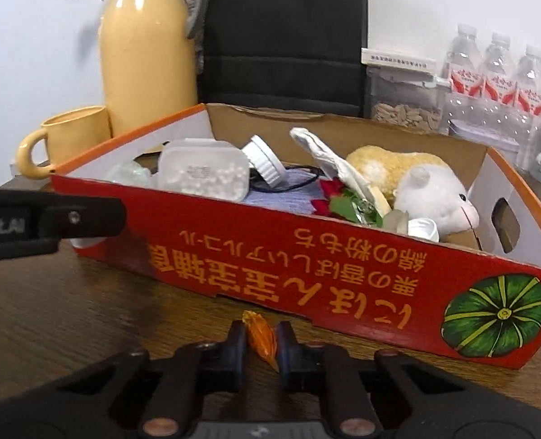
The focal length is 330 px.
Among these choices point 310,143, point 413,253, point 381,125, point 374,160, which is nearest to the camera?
point 413,253

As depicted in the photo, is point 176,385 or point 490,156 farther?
point 490,156

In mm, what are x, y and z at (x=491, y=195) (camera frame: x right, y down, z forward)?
(202, -27, 259)

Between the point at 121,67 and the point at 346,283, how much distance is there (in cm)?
40.4

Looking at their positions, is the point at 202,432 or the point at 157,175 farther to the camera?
the point at 157,175

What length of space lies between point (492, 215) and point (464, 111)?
0.295 metres

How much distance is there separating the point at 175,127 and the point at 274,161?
0.498 ft

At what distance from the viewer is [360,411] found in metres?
0.058

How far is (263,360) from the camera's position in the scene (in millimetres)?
149

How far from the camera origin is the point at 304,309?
173mm

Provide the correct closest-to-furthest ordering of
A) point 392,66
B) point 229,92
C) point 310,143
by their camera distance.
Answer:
1. point 310,143
2. point 392,66
3. point 229,92

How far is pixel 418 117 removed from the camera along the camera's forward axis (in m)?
0.419

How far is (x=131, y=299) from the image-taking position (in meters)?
0.194

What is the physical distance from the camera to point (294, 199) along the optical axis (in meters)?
0.233

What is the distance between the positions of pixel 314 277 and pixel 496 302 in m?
0.092

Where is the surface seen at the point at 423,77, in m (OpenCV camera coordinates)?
(0.198, -0.189, 0.379)

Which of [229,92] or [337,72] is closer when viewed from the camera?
[337,72]

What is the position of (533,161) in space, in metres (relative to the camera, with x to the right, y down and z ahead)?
(0.471, -0.116, 0.459)

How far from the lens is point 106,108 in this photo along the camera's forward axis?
1.376ft

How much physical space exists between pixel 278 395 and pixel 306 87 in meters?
0.437

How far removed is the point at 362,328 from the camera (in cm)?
16.5

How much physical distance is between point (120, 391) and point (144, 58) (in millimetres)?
428

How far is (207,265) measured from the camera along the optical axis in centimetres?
18.2
